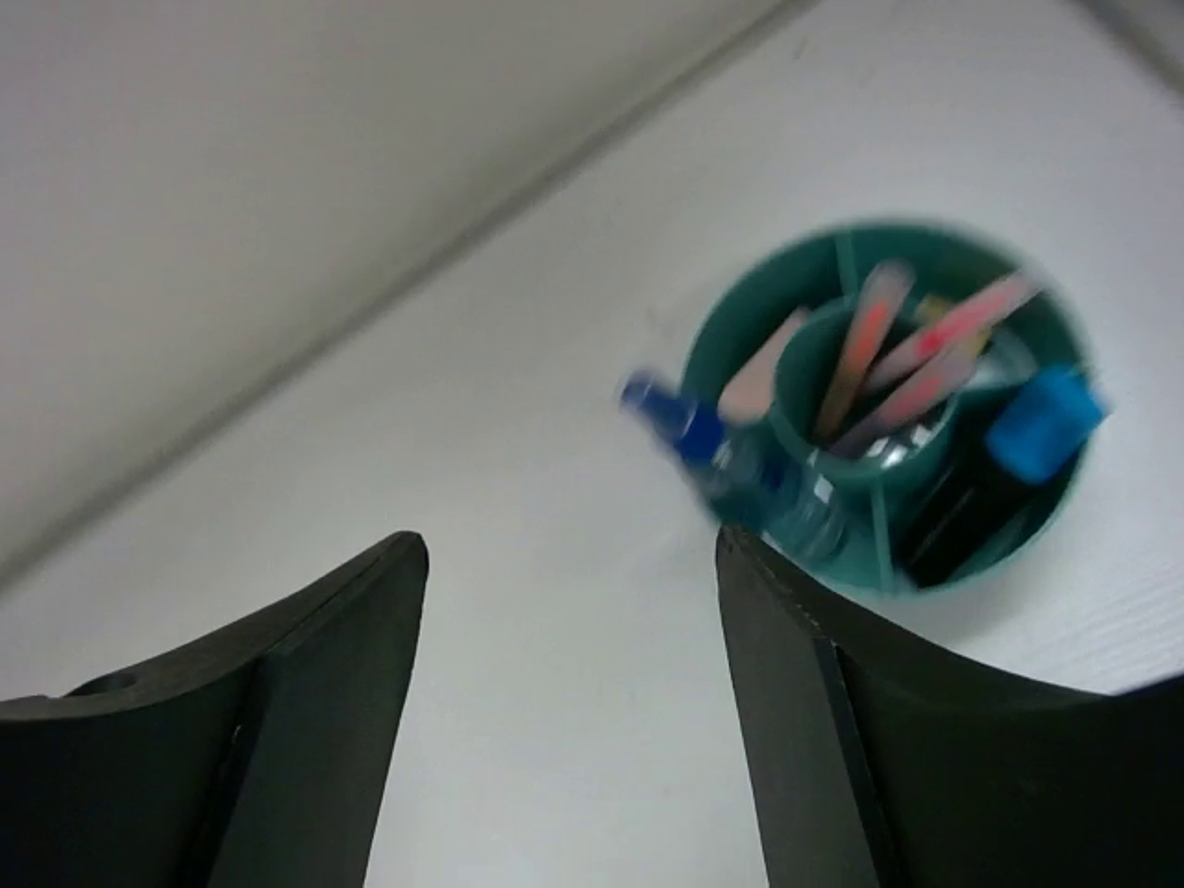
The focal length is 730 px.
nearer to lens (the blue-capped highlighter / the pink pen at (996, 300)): the pink pen
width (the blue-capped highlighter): 1 in
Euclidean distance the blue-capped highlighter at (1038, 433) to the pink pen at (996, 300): 3 in
